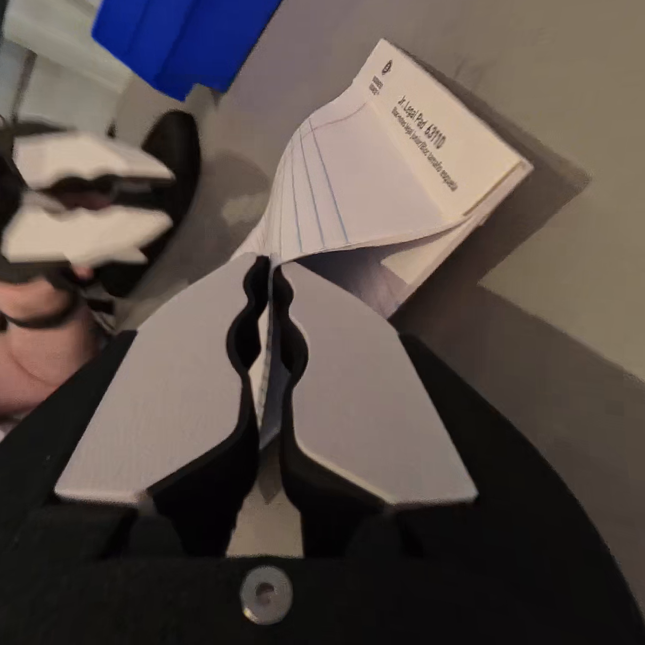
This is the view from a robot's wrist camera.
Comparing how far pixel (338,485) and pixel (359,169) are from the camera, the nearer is pixel (338,485).
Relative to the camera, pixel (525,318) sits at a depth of 6 inches.
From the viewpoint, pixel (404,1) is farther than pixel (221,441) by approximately 5 inches.
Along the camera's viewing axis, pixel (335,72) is 9 inches out.
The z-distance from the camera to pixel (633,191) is 5 inches.
